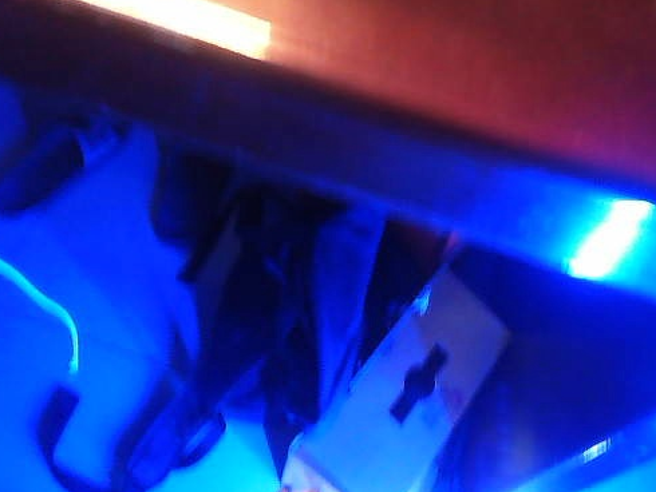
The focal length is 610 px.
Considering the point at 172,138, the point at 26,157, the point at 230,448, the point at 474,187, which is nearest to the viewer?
the point at 474,187

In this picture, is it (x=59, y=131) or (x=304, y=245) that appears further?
(x=59, y=131)

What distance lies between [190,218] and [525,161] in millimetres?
965

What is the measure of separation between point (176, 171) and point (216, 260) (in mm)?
200

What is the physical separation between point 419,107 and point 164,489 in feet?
2.740

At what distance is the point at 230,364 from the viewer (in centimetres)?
87.4

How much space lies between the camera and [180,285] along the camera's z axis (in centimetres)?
108.3

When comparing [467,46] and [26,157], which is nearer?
[467,46]

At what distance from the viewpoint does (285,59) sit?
23.2 centimetres

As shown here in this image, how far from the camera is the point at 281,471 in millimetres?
894

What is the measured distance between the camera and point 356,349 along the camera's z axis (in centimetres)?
68.9

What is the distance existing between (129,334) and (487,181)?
0.899 metres

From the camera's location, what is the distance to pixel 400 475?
723 mm

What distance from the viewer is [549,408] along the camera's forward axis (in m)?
0.580

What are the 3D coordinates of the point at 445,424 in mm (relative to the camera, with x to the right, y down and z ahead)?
(148, 225, 757)

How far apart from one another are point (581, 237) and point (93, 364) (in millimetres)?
911

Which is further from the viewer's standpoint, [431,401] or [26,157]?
[26,157]

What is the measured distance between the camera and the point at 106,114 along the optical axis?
28.0cm

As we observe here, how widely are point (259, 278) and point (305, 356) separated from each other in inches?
10.06

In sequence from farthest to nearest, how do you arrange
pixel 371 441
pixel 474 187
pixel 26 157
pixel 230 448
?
pixel 26 157, pixel 230 448, pixel 371 441, pixel 474 187

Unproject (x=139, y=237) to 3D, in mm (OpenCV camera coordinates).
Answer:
(-340, -16, 1121)

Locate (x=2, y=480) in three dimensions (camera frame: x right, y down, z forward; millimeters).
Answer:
(-463, 335, 887)

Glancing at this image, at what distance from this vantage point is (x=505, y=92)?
0.235 m
